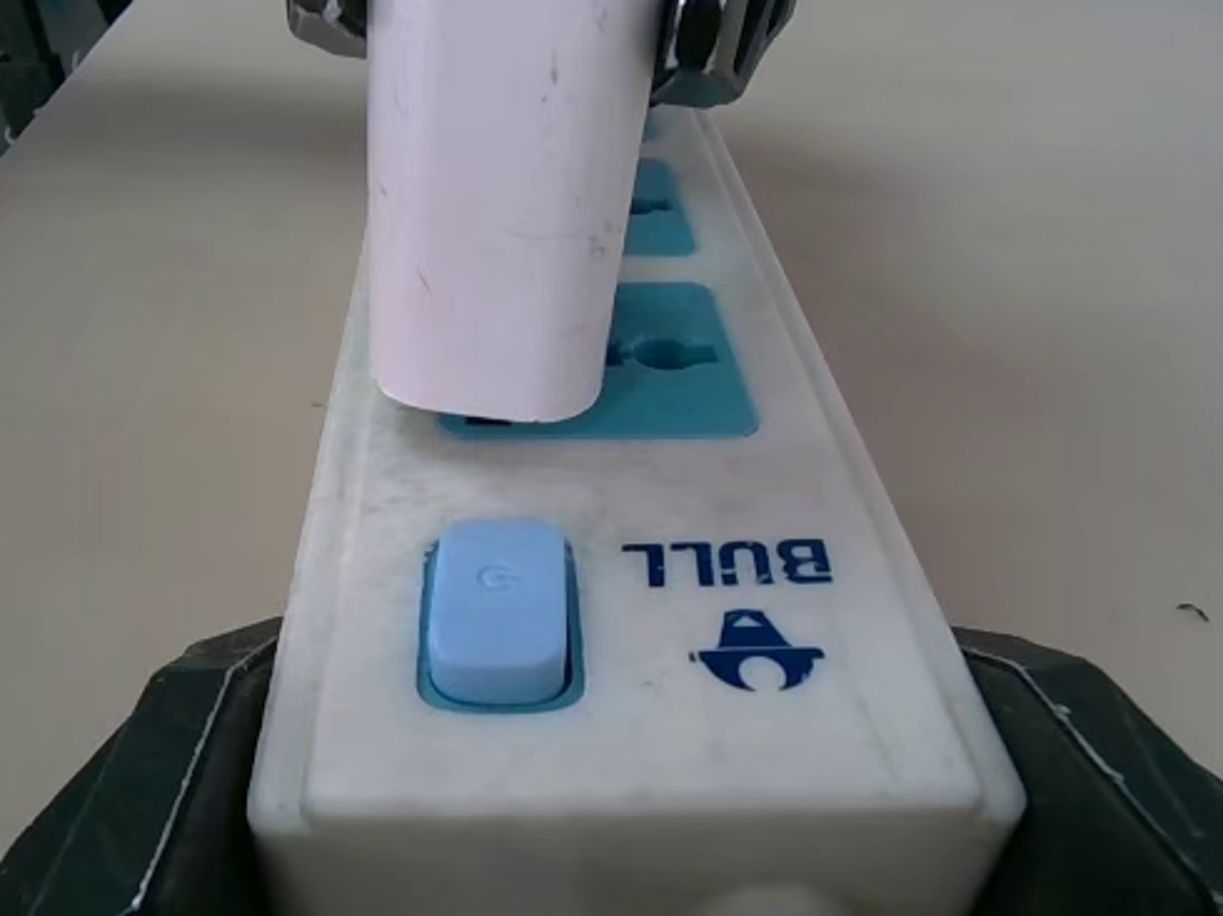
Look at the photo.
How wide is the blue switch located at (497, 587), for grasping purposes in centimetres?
1.0 cm
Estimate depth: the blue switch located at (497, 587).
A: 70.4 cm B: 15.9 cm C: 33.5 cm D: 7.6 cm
D
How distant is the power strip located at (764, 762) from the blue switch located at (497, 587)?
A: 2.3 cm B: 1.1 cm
A
